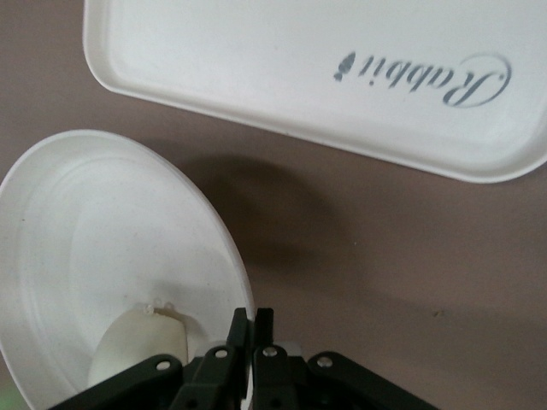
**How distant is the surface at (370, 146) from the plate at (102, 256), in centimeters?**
~18.0 centimeters

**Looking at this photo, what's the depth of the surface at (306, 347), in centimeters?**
Maybe 23.6 centimeters.

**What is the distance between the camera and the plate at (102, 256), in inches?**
Estimated at 8.3 inches.

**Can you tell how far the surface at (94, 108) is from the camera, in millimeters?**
About 269 millimeters from the camera.

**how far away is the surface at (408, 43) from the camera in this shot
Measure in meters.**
Maybe 0.176 meters.

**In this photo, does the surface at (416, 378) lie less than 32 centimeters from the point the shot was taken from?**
yep

